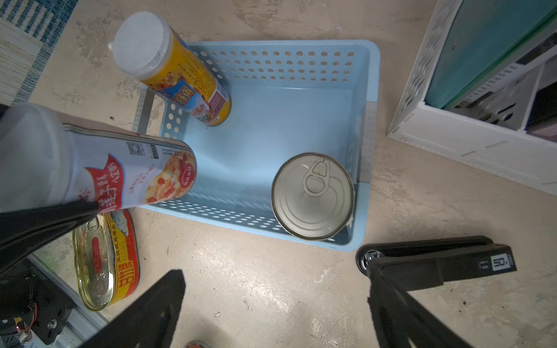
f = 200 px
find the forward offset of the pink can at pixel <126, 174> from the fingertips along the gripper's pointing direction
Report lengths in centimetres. 7 cm
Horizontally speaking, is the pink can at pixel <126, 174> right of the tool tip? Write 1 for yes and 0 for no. 0
